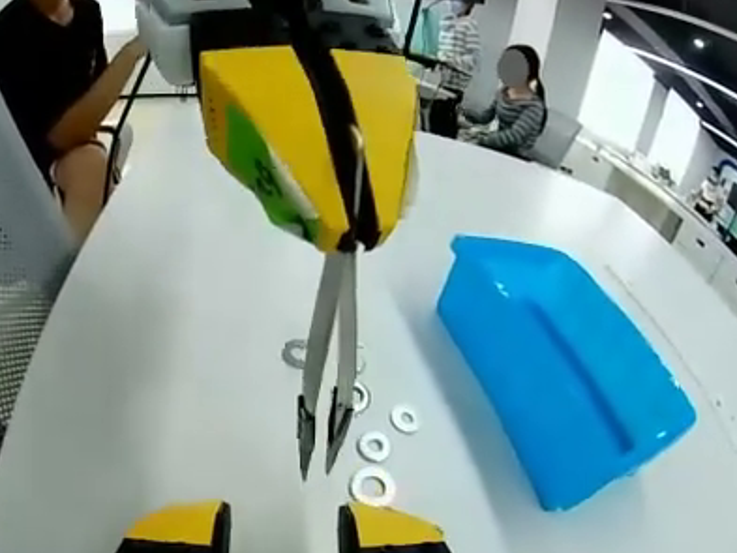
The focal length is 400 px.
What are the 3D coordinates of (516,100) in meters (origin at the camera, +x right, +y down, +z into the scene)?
(0.847, -0.970, 1.927)

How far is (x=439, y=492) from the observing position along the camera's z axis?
15.4 centimetres

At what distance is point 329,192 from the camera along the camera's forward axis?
2.73 inches

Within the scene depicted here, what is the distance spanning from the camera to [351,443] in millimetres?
164

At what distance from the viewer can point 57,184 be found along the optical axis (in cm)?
60.4

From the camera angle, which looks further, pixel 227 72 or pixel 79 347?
pixel 79 347

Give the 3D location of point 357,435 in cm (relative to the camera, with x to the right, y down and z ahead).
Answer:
(-0.3, 7.1, 16.7)

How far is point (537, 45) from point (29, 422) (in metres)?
4.661

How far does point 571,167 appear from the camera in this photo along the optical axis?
3.024 metres

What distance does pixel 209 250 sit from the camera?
25.3cm

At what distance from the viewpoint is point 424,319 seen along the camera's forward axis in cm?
25.3

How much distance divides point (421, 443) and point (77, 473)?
0.152 metres

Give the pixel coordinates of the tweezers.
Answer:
(323, 349)

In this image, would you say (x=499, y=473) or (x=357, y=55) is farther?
(x=499, y=473)

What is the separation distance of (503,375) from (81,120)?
83.0 cm

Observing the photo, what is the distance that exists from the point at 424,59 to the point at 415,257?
1.752 metres

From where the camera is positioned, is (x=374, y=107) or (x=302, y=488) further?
(x=302, y=488)

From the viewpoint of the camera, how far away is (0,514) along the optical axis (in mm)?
78
